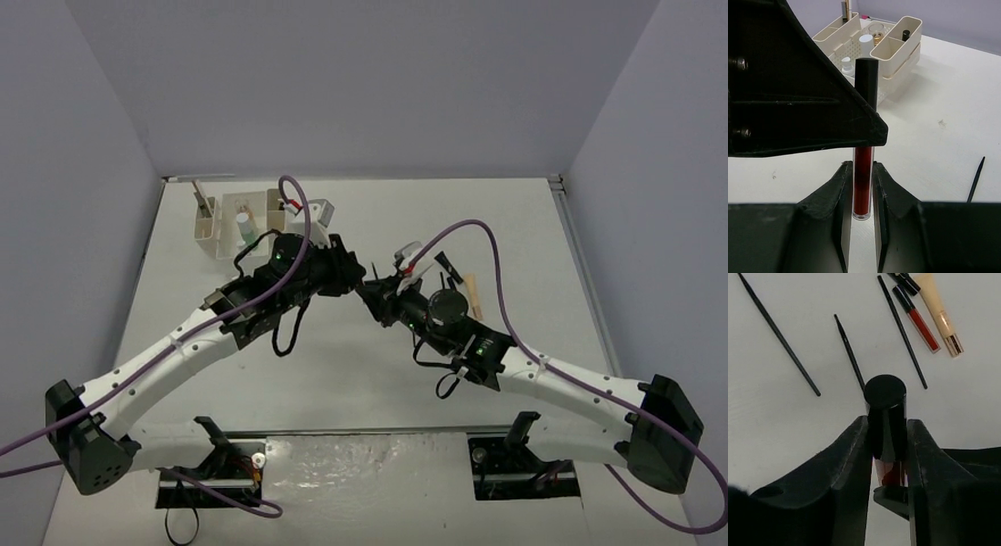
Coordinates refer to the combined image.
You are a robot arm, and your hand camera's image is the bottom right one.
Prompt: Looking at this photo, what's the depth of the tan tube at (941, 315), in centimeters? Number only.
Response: 47.6

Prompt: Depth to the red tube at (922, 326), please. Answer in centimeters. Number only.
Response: 46.7

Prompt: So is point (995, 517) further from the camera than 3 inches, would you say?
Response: No

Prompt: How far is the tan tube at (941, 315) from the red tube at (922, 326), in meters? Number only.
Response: 0.035

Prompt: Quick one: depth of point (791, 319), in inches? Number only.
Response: 16.0

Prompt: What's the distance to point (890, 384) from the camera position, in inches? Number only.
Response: 4.7

